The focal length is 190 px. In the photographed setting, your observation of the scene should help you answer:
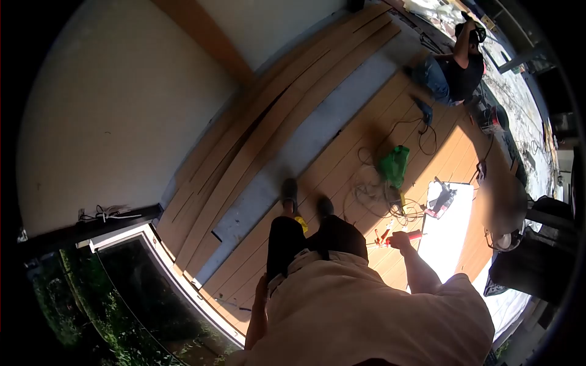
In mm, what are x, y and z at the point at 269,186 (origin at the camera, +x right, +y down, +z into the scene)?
(-244, -13, 1510)

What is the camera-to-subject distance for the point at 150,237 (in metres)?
1.620

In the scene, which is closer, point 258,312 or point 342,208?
point 258,312

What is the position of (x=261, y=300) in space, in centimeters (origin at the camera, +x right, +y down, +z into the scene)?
(-13.0, 38.3, 54.6)

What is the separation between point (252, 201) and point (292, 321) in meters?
1.378

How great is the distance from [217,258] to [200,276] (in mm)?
383

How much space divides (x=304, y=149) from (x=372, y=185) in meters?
0.611

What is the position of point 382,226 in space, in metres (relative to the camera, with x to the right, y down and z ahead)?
(0.669, 0.307, 1.393)

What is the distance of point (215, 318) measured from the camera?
1617mm

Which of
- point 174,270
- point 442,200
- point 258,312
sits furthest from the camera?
point 174,270

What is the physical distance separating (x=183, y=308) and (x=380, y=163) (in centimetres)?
315.5

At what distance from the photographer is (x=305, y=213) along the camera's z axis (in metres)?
1.486

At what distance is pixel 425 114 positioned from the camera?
1261mm

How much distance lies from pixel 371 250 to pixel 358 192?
50.8cm

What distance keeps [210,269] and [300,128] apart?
1.630 m

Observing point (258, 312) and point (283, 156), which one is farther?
point (283, 156)

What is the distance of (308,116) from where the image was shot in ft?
4.621

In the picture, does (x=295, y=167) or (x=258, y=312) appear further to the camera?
(x=295, y=167)

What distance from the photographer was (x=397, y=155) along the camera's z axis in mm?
1245

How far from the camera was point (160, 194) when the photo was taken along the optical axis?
1.586 m

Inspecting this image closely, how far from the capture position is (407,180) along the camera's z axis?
1352 millimetres

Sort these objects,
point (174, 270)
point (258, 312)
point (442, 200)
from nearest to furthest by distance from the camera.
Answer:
point (258, 312)
point (442, 200)
point (174, 270)

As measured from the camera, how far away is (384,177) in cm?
135.2
